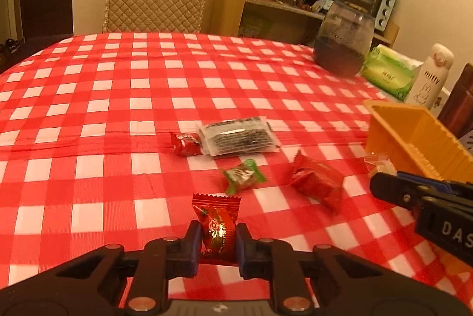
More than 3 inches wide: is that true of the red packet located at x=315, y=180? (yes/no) No.
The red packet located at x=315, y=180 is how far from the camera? Roughly 9.2 inches.
